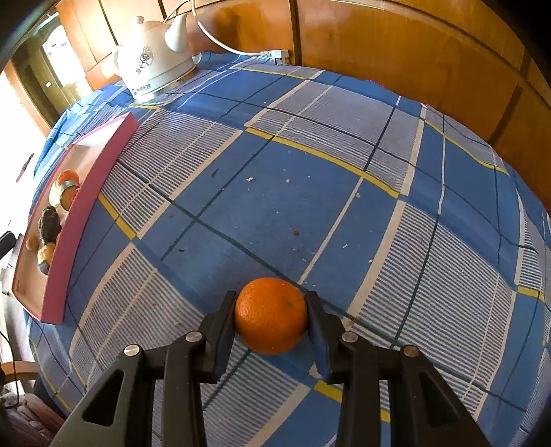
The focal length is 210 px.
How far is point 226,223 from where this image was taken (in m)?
0.158

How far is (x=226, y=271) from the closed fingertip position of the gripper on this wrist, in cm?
3.7

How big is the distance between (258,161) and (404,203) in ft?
0.437

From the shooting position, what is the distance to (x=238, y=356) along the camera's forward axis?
11.7 cm

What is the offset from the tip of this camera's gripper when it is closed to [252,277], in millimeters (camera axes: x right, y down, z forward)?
(-14, -12, 9)

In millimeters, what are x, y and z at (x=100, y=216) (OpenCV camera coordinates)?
(-186, -26, 175)

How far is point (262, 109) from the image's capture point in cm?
21.7

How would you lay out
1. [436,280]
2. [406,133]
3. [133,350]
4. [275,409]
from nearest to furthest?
[133,350]
[275,409]
[436,280]
[406,133]

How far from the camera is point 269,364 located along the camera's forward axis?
0.113m

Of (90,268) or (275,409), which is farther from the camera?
(90,268)

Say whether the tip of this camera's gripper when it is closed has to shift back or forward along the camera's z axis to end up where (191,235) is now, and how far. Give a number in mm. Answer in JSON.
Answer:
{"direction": "forward", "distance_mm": 27}

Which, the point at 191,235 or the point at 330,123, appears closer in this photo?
the point at 191,235

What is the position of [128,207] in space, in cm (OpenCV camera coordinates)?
(-14.2, -3.3, 17.4)

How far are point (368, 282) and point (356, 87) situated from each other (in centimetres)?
27.9

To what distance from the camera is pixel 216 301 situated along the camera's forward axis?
0.133m

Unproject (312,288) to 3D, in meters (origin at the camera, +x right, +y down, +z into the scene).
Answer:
(0.027, 0.031, 0.132)

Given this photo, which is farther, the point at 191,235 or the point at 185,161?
the point at 185,161

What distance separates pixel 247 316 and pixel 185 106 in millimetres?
294

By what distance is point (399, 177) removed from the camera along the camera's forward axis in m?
0.160

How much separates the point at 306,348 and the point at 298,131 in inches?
7.60

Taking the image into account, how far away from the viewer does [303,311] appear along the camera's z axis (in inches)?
4.00

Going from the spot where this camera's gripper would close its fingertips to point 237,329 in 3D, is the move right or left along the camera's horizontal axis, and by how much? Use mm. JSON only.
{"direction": "left", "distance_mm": 18}

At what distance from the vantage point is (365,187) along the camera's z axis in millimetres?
159

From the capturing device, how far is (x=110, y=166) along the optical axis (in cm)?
20.1

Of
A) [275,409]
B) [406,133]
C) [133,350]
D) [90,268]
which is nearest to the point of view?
[133,350]

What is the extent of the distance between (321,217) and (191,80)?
373 millimetres

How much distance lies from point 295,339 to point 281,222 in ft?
0.277
